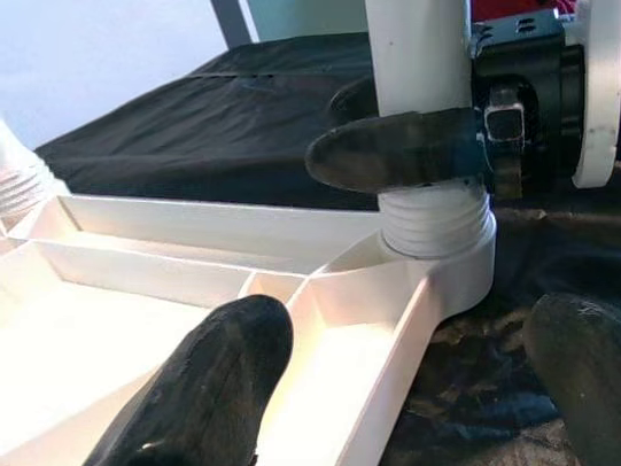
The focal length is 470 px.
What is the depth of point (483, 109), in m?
0.147
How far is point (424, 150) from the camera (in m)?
0.151
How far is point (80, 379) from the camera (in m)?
0.222
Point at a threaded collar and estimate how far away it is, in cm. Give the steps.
Position in the image: (435, 224)
Opposite edges: (380, 231), (492, 211)
Size in the image = sqrt((492 - 380)^2 + (231 - 211)^2) = 114 px
True size ≈ 4.9 cm
Distance from the camera = focal length * true size / size in the image = 470 * 4.9 / 114 = 20.2 cm
